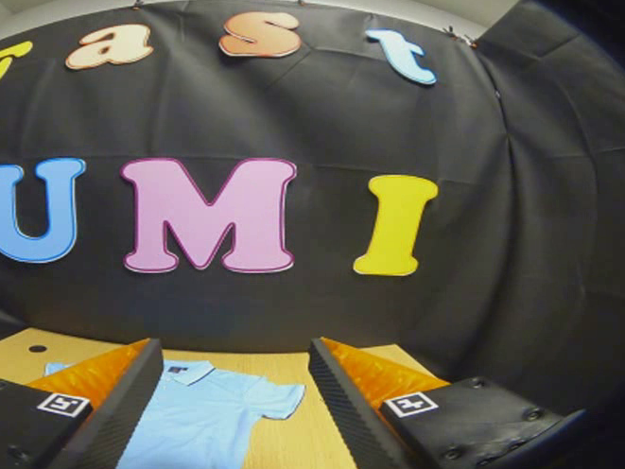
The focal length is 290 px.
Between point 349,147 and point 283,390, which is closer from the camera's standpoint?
point 283,390

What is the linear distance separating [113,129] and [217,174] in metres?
0.265

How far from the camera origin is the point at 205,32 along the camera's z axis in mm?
469

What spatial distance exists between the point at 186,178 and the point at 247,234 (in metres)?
0.184

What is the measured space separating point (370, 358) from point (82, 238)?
65.3 cm

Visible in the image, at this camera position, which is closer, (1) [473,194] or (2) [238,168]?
(2) [238,168]

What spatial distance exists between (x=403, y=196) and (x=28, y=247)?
942 mm

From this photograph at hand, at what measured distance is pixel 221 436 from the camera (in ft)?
1.071

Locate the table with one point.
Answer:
(290, 463)

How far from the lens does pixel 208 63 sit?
49.4cm

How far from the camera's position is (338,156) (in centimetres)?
60.5

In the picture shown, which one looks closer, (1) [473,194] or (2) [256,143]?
(2) [256,143]

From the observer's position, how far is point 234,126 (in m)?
0.537

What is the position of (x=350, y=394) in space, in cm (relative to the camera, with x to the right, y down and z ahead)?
(1.9, 6.6, 9.0)

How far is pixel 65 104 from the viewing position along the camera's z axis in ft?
1.308

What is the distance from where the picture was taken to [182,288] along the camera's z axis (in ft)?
1.920

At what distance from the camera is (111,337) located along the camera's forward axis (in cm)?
55.7

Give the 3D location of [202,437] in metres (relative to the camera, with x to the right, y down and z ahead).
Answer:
(-0.141, 0.370, 0.313)
